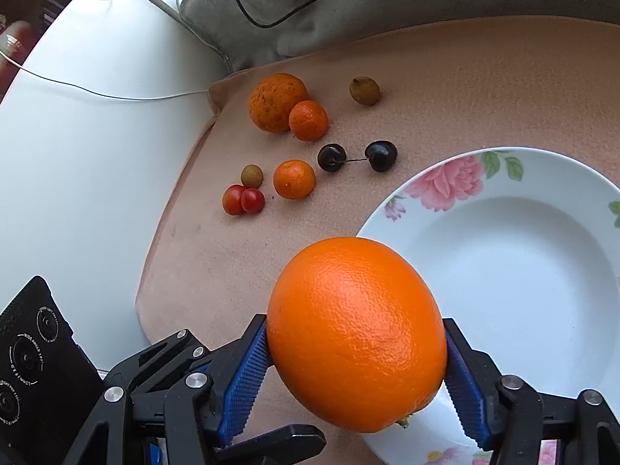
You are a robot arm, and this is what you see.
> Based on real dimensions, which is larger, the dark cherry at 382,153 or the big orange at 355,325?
The big orange.
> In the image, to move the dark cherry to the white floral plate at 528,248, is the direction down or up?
Down.
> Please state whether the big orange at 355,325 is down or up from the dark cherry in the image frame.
Down.
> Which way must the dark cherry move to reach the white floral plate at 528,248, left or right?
Right.
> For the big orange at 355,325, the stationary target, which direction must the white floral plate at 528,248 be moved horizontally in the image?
Left.
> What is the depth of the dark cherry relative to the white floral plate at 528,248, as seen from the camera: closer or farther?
Farther.
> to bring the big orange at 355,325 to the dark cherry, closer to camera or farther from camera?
Farther.
